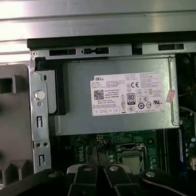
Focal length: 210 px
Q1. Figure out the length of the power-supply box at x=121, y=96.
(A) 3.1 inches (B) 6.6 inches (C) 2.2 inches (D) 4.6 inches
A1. D

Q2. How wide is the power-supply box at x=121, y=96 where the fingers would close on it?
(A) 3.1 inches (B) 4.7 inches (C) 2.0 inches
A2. A

